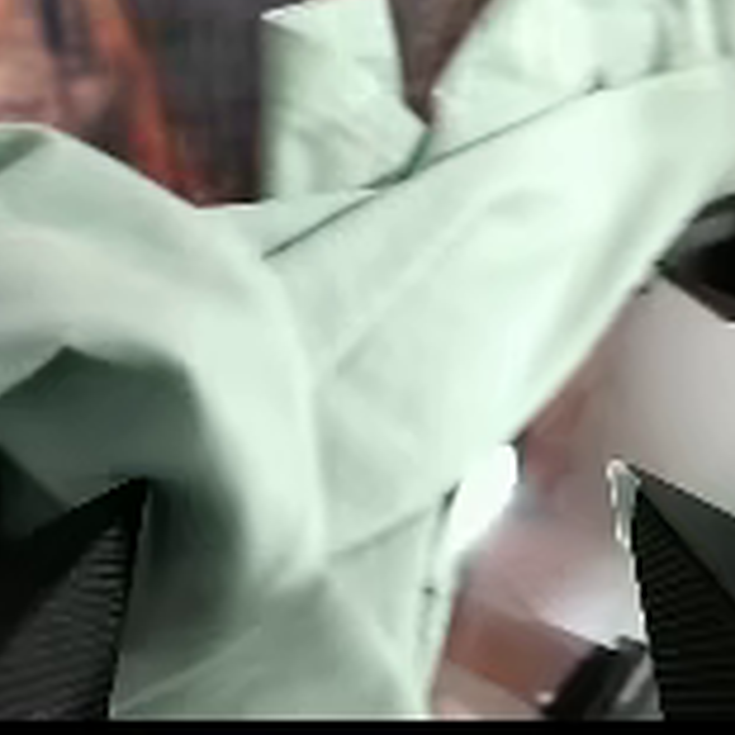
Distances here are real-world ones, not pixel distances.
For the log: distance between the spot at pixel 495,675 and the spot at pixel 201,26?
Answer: My estimate is 29.4 centimeters.
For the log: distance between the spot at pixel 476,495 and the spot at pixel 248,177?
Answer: My estimate is 17.7 centimeters.
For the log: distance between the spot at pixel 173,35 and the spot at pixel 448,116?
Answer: My estimate is 12.3 centimeters.
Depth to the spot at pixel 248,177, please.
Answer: It's 30.1 centimeters away.
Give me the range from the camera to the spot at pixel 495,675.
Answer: 46.3 centimeters or so.
